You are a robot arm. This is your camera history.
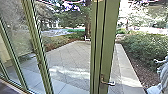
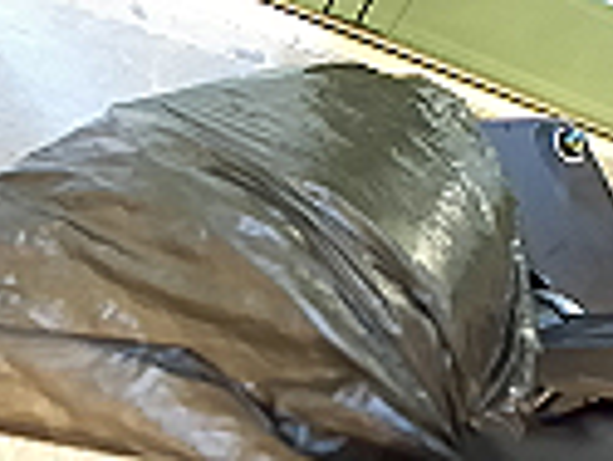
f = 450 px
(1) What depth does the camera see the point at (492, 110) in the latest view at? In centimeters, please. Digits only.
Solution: 97.3
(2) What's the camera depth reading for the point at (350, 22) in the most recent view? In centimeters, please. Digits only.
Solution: 90.7
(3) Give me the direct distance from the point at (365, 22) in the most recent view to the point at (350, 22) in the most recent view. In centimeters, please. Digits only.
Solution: 3.1
